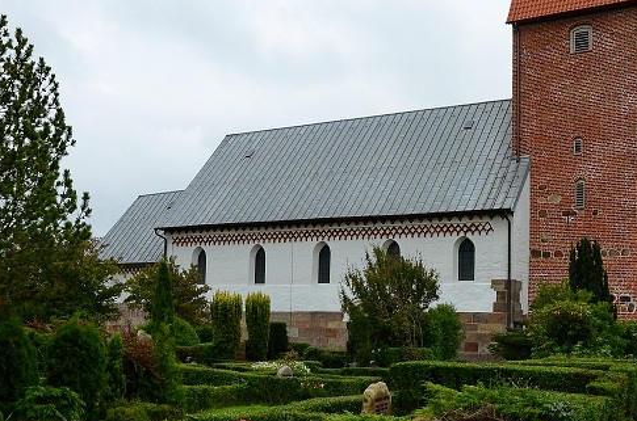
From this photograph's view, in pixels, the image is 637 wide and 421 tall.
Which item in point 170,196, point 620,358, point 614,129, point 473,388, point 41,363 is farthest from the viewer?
point 170,196

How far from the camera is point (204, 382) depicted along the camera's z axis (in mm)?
17571

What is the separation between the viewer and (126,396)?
1397 cm

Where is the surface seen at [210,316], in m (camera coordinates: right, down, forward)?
(-2.96, 2.96, 25.56)

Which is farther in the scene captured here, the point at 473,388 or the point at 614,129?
the point at 614,129

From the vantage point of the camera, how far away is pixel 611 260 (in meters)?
22.1

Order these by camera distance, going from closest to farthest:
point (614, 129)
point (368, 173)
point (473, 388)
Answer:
point (473, 388) < point (614, 129) < point (368, 173)

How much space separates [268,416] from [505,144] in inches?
651

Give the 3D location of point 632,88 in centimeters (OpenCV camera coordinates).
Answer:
(806, -314, 2232)

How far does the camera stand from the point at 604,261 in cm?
2220

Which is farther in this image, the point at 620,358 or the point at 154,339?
the point at 620,358

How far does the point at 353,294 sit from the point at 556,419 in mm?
14482

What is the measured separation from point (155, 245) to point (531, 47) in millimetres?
15637

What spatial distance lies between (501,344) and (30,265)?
11.9 metres

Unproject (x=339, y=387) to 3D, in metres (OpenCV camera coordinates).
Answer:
(0.38, 3.08, 15.72)

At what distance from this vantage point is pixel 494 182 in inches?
940

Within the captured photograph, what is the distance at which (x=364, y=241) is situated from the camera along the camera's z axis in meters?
25.7

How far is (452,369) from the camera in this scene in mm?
13406

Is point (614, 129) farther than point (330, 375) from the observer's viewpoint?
Yes

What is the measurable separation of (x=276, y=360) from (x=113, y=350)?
11.8 m

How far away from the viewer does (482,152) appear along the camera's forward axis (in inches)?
1000

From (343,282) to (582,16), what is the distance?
998 centimetres

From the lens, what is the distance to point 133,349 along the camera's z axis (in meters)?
13.9
